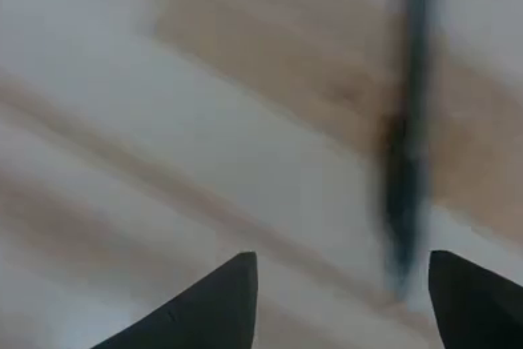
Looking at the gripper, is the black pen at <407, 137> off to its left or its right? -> right
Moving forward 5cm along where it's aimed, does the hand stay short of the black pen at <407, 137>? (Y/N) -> N
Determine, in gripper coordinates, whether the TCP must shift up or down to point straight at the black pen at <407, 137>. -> up
